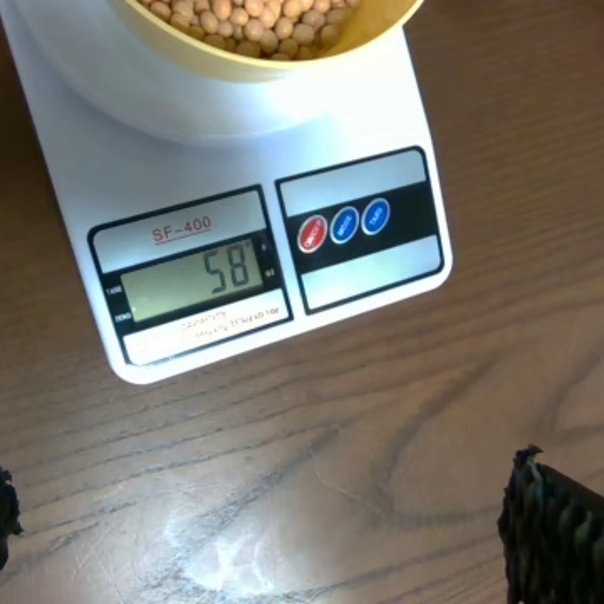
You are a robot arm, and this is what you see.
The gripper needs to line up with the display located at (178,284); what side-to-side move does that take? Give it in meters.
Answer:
0.031 m left
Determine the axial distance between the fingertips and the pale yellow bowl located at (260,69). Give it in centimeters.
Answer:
9.1 cm
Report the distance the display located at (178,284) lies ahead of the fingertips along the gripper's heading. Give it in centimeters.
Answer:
11.7 cm
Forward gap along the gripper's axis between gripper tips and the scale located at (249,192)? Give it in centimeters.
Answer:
13.6 cm
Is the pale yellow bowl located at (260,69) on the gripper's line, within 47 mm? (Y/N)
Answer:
N
